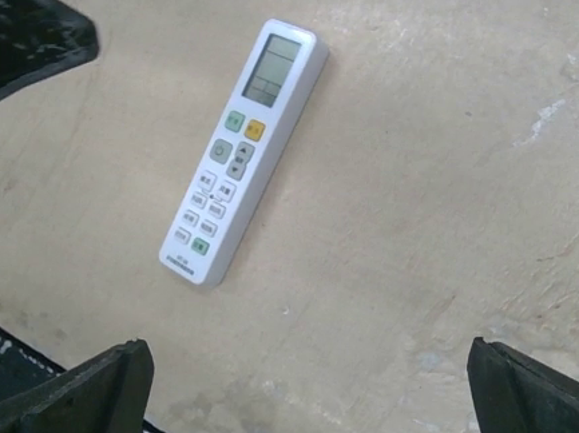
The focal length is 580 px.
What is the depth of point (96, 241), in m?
0.373
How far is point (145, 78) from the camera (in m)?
0.370
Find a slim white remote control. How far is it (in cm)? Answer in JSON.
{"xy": [288, 54], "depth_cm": 30.9}
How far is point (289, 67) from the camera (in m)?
0.308
